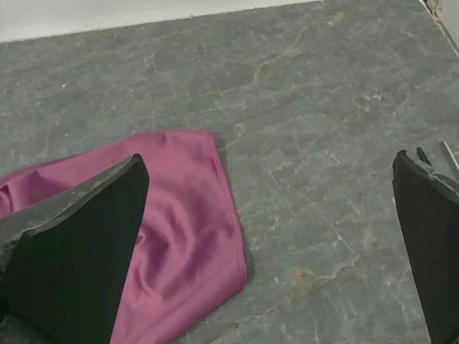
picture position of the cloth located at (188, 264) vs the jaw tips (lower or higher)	lower
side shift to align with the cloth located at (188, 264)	8 cm left
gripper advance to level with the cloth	7 cm
